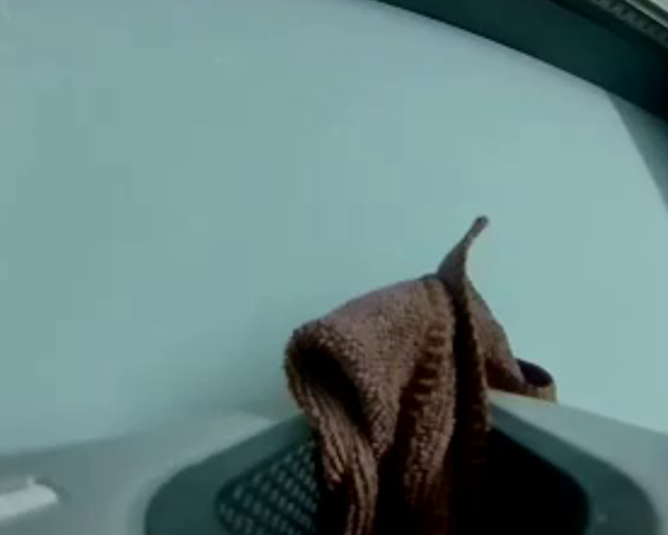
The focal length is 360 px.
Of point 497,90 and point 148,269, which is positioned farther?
point 497,90

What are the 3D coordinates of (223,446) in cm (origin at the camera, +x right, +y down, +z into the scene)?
(-2.4, 3.8, 7.7)

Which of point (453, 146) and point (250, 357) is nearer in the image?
point (250, 357)

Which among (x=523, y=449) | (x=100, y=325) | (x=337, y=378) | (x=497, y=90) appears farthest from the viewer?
(x=497, y=90)

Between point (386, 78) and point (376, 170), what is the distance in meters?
0.082

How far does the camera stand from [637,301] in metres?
0.158

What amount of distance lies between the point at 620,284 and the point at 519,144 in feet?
0.347

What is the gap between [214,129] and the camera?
0.542 feet

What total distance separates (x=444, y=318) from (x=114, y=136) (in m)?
0.160

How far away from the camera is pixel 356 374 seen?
0.288 ft

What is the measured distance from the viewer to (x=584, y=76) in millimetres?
273

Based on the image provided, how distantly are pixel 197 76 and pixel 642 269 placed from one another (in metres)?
0.279

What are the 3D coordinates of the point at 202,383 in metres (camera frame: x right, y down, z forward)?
(-0.042, 0.037, 0.117)

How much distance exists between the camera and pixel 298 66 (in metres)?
0.199

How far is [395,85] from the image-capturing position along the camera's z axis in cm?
20.6

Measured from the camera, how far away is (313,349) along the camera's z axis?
96mm

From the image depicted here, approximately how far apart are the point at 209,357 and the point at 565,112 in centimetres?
29.1

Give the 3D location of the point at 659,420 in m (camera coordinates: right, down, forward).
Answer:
(0.145, 0.079, 0.128)

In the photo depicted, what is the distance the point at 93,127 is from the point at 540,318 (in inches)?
8.76

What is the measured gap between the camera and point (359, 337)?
9.4cm

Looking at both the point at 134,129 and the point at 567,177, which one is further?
the point at 567,177

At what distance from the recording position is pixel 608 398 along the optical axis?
0.131m

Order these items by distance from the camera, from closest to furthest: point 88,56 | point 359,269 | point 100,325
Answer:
point 100,325 → point 359,269 → point 88,56
